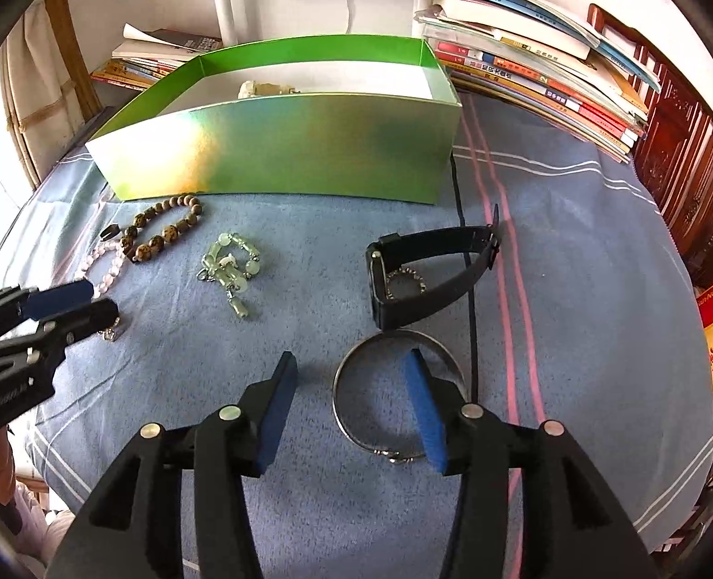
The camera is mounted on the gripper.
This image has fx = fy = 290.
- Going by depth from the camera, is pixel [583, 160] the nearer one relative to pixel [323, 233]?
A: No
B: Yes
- A
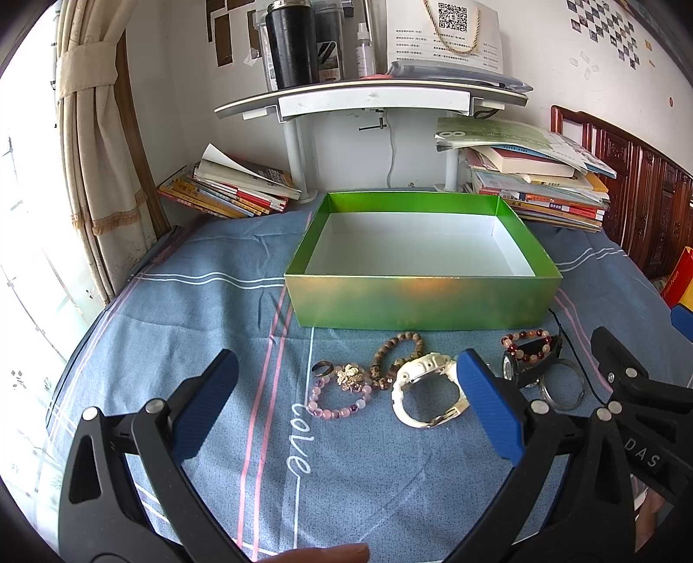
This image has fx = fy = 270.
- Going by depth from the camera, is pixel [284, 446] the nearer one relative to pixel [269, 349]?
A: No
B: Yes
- B
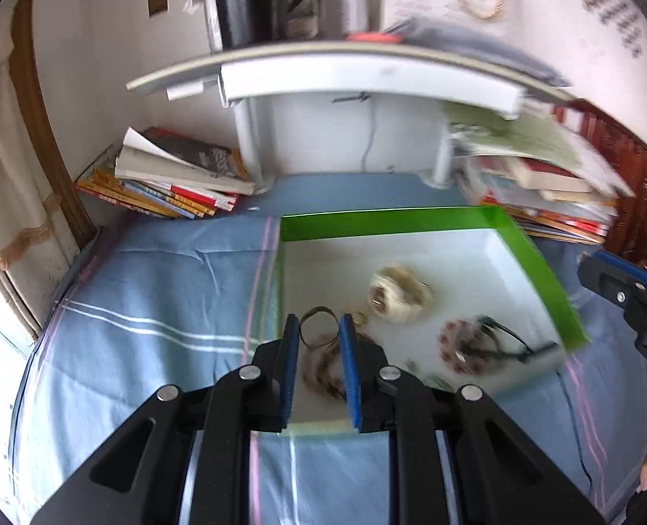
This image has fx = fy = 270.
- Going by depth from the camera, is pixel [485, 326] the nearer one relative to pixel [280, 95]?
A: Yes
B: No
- A
